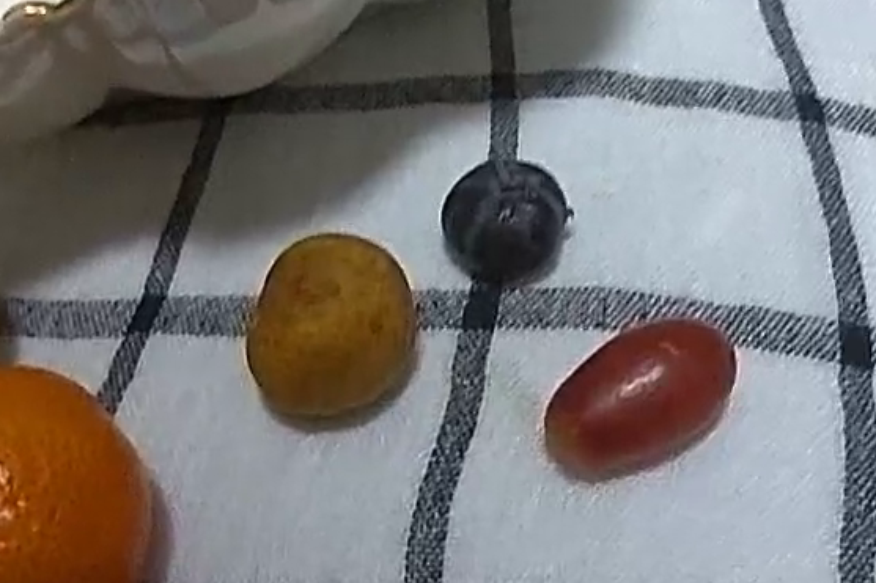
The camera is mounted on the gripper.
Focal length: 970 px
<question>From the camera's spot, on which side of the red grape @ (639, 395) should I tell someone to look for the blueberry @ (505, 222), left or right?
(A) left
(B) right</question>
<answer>A</answer>
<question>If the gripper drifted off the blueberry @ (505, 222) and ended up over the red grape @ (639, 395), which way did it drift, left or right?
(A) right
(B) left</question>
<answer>A</answer>
